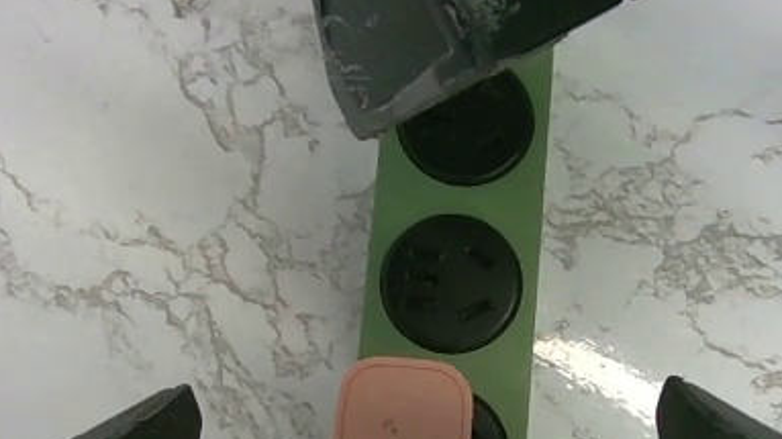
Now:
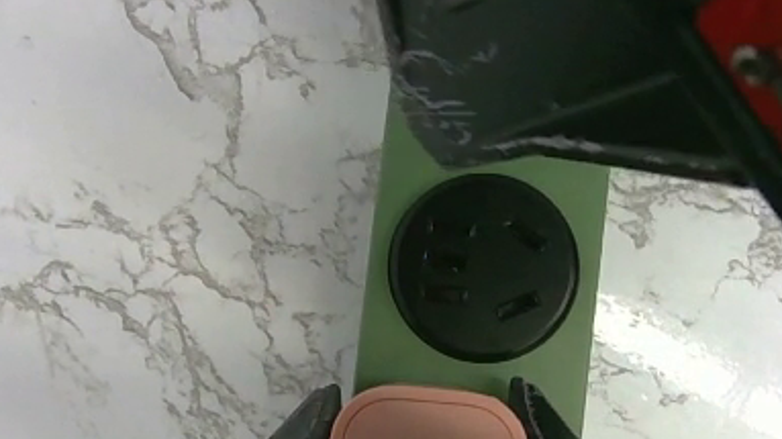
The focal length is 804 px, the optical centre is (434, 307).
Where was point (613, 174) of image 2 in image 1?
[546, 213]
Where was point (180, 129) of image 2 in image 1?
[217, 173]
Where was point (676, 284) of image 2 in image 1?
[596, 298]
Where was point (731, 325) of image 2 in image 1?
[640, 331]
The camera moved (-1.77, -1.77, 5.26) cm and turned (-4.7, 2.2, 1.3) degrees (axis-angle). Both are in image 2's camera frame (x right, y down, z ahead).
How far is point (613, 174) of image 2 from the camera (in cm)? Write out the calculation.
Match in image 1: (546, 213)
Lens distortion: small
Corrected for the turn = (546, 213) rotated by (4.7, -2.2, -1.3) degrees = (513, 144)
Shift in x = 513 − 613 = -100 px
Pixels from centre = 513 − 434 = 79 px
Depth = (focal length × move right − pixels from centre × move ahead) / shift = (804 × (-1.77) − 79 × 5.26) / (-100) = (-1423.08 − 415.54) / (-100) = -1838.62 / (-100) = 18.4 cm
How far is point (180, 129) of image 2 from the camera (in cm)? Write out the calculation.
Match in image 1: (217, 173)
Lens distortion: small
Corrected for the turn = (217, 173) rotated by (4.7, -2.2, -1.3) degrees = (176, 108)
Shift in y = 108 − 129 = -21 px
Pixels from centre = 108 − 307 = -199 px
Depth = (focal length × move down − pixels from centre × move ahead) / shift = (804 × (-1.77) − (-199) × 5.26) / (-21) = (-1423.08 − (-1046.74)) / (-21) = -376.34 / (-21) = 17.9 cm
